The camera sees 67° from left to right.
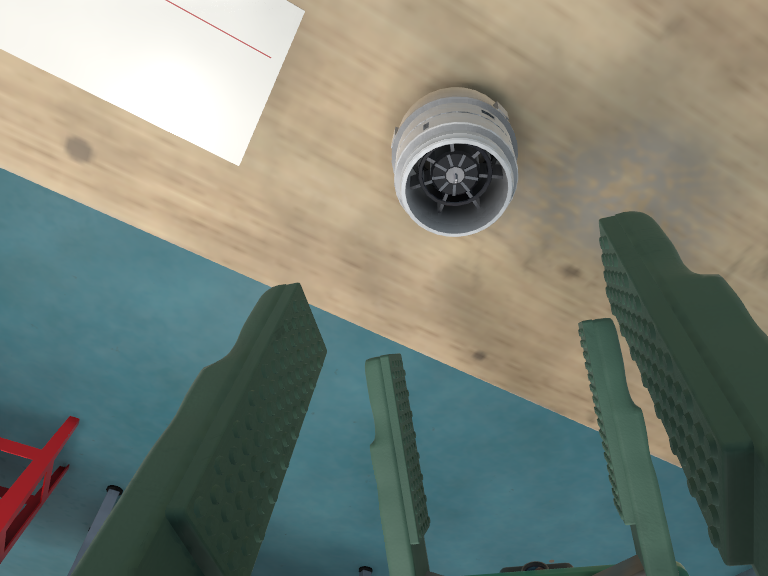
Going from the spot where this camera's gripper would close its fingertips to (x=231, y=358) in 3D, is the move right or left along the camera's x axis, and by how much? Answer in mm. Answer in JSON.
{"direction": "left", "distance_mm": 48}

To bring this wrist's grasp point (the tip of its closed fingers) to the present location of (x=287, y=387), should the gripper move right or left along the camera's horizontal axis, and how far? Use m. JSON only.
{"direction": "left", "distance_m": 0.038}

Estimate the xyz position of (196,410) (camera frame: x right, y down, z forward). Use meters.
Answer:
(-0.034, 0.022, 0.104)

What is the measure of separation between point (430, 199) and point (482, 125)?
0.142 feet

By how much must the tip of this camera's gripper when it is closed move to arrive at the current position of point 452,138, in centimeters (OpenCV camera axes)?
(0.7, -4.9, 5.2)

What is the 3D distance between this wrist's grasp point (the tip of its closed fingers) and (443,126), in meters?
0.08

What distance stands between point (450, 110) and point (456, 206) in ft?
0.14

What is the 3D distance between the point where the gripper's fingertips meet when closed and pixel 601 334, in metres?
0.08

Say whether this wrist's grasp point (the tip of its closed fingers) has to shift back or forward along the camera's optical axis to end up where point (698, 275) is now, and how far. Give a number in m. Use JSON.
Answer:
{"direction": "back", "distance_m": 0.049}

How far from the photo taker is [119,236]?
4.645ft

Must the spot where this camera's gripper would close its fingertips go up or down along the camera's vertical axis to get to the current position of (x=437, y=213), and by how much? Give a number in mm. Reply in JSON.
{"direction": "up", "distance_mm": 28}

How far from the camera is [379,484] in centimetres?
21.6

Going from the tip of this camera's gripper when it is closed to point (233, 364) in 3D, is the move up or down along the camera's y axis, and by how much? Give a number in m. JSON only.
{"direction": "down", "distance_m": 0.017}

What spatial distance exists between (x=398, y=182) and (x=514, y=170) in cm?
4.3

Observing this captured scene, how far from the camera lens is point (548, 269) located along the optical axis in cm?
29.2

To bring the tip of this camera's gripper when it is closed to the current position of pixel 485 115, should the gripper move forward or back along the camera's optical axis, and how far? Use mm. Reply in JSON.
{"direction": "forward", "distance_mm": 66}

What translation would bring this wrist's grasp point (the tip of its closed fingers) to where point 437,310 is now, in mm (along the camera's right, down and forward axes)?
(12, 14, 168)

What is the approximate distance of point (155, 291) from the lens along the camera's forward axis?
1522 mm

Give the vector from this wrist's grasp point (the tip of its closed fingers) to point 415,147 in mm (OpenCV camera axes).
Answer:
(-5, -48, 62)

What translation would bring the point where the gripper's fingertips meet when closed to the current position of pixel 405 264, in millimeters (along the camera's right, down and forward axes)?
(-6, -10, 150)
